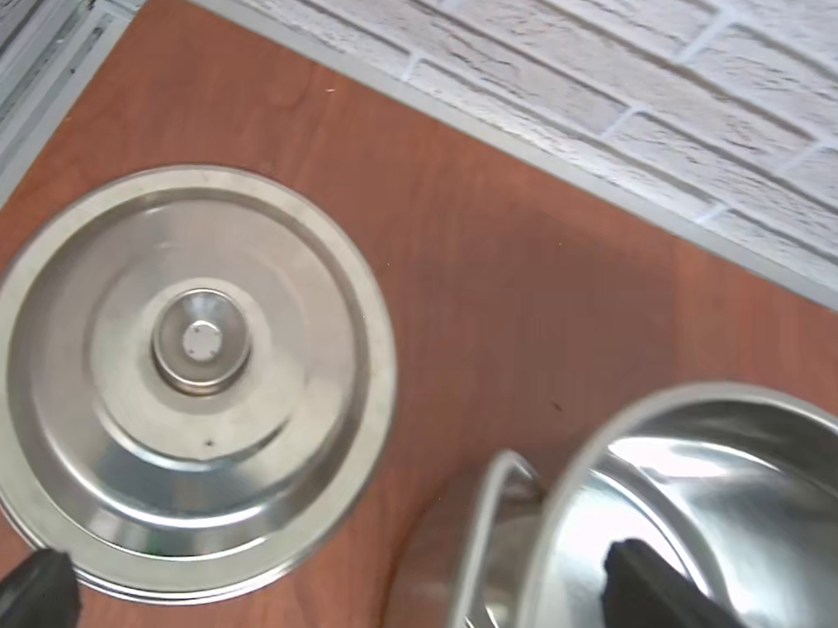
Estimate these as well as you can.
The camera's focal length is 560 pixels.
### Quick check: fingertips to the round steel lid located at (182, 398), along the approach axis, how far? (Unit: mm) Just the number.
200

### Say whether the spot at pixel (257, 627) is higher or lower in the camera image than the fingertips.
lower

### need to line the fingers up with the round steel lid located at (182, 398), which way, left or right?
left

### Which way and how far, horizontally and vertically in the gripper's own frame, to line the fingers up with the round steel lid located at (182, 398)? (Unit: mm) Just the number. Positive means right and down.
-99, 145

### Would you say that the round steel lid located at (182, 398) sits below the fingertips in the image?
no

